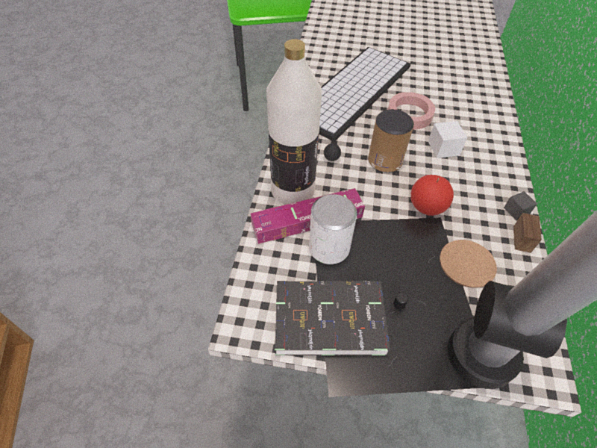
Measured from the camera, the farther of the bottle seen at (x=293, y=126) and the can seen at (x=390, y=140) is the can.
Along the camera's viewing axis, the block seen at (x=520, y=204) is 81.4 centimetres out.
distance from the can seen at (x=390, y=140) to the spot at pixel (x=165, y=85) is roughly 172.8 centimetres
Seen from the camera, the coaster seen at (x=468, y=263) lies at a depth of 77.0 centimetres.
